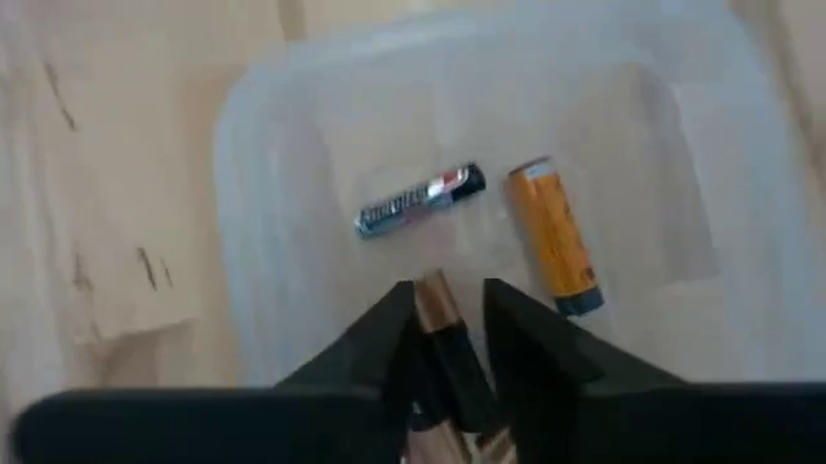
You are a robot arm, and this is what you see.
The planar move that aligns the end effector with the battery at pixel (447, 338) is 0.1 centimetres left and 1.4 centimetres down.
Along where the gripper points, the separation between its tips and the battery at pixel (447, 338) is 0.5 centimetres.
